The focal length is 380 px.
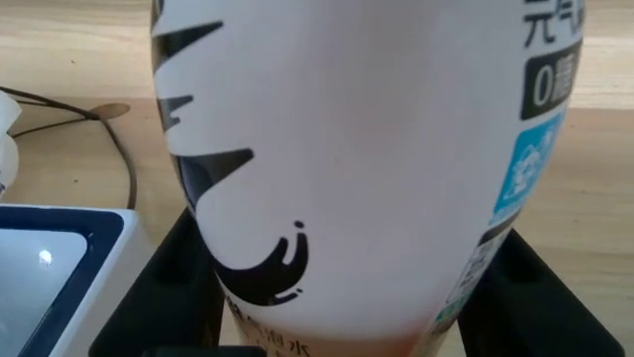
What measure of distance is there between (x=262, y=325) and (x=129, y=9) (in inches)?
16.33

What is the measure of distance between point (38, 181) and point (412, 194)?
35.7cm

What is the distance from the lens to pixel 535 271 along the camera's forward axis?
0.084m

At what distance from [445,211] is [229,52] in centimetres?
4.0

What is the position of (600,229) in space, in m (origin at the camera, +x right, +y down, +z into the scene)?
(0.193, 0.035, 0.259)

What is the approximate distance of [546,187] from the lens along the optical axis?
298mm

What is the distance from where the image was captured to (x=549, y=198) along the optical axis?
0.942 ft

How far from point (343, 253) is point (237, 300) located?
30mm

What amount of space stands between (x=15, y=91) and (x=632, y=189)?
2.078 feet

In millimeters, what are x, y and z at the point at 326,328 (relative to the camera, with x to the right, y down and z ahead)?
(2, 29, 72)

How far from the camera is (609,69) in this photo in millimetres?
373

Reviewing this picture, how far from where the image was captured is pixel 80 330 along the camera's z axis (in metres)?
0.127

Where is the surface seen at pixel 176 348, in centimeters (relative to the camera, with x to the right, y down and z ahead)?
(-2.3, 2.8, 6.2)

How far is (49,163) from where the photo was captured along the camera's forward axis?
335 millimetres

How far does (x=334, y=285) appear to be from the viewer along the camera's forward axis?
0.216 ft

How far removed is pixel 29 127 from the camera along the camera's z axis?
15.56 inches

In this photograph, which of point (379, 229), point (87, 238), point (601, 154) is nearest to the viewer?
point (379, 229)

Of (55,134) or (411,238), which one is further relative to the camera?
(55,134)

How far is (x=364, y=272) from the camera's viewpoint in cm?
6.4

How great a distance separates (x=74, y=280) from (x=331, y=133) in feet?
0.440

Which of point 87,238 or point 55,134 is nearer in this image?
point 87,238

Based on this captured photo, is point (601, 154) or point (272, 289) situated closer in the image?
point (272, 289)

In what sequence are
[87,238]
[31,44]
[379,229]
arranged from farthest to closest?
[31,44] → [87,238] → [379,229]
